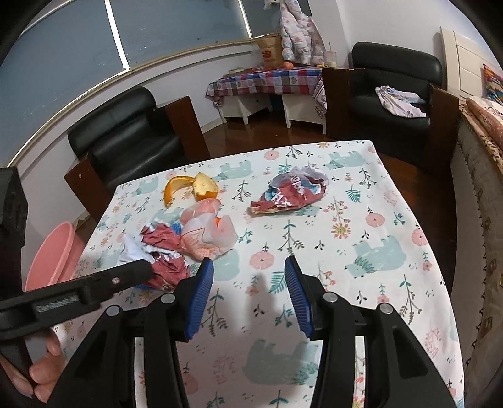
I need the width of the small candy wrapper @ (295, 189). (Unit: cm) about 4.5 centimetres
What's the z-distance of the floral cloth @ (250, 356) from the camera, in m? about 0.119 metres
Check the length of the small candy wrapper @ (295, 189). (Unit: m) about 0.096 metres
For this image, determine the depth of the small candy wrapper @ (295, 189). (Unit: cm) about 19.8 centimetres
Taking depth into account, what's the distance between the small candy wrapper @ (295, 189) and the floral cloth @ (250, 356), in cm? about 16.4 centimetres
